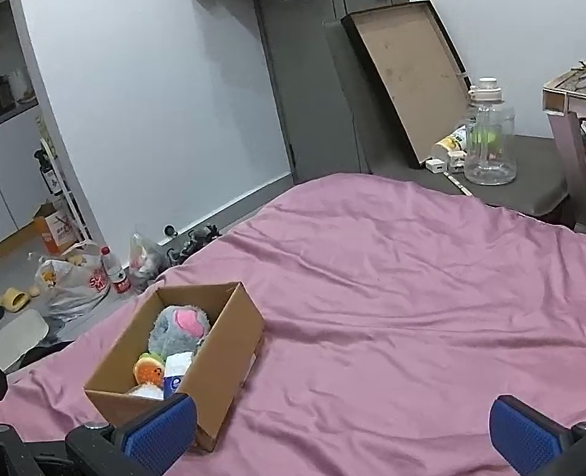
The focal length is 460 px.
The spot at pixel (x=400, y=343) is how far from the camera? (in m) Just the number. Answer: 0.521
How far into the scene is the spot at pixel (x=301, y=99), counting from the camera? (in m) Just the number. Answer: 1.804
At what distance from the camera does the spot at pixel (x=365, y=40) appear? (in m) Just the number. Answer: 0.994
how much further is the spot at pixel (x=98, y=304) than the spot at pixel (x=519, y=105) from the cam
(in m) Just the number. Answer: 0.526
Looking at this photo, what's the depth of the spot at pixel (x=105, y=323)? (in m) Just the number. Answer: 0.741
